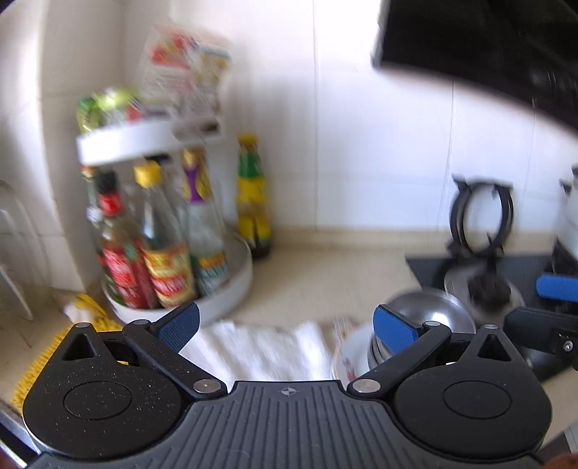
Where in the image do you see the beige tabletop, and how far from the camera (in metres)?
[325, 274], 0.512 metres

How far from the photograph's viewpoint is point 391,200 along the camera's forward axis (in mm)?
584

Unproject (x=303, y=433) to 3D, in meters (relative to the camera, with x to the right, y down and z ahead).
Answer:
(0.003, 0.038, 0.044)

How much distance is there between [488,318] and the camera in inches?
13.73

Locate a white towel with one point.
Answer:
(260, 350)

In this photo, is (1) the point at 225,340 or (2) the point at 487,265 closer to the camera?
(1) the point at 225,340

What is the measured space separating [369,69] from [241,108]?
0.917 feet

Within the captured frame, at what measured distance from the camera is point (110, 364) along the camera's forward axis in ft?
0.19

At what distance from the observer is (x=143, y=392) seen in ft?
0.17

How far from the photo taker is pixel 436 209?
58.8 centimetres

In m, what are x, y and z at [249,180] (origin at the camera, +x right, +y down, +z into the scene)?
(-0.073, -0.117, 0.488)

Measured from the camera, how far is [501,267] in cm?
49.8

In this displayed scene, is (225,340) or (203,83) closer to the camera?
(203,83)

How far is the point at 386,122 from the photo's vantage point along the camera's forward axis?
1.657 ft

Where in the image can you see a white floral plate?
(349, 357)

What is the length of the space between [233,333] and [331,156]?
40.0cm

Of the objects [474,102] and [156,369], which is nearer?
[156,369]

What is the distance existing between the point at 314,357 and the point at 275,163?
0.40 m

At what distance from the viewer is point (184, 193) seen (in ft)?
1.11

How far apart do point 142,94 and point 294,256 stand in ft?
1.40
